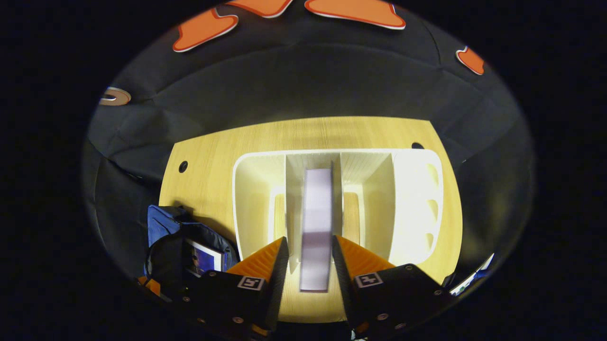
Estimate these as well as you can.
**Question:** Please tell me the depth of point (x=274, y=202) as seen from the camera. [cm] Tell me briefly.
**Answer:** Around 37.1 cm.

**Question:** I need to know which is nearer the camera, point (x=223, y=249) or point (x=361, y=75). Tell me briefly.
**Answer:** It looks like point (x=361, y=75) is nearer.

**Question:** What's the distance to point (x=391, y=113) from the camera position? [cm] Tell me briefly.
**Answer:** Looks like 40.5 cm.

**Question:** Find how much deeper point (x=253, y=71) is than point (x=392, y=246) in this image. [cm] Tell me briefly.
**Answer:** About 3.8 cm.

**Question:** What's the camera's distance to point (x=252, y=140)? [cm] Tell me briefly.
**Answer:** Point (x=252, y=140) sits about 45.2 cm away.

